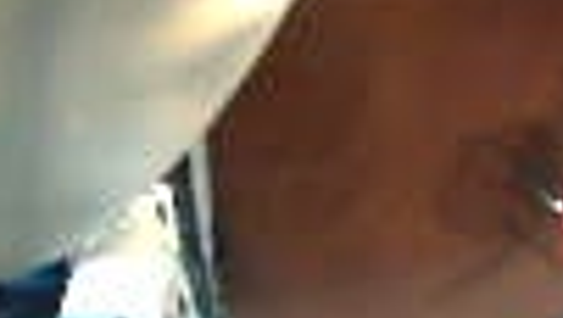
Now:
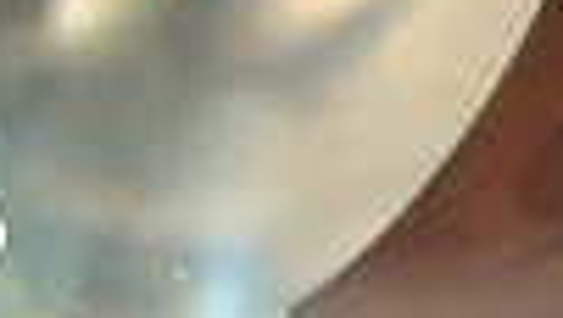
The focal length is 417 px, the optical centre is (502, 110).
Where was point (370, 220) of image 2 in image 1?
[234, 61]
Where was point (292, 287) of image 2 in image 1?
[168, 142]
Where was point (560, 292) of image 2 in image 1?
out of view
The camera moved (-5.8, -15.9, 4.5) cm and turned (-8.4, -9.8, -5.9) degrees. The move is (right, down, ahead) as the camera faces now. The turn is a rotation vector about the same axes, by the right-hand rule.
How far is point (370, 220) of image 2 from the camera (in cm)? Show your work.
In image 1: (234, 61)
Lens distortion: too large to triangulate
Depth by eye ≈ 24.1 cm
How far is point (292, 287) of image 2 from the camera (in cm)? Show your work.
In image 1: (168, 142)
Lens distortion: too large to triangulate
Depth by eye ≈ 25.1 cm
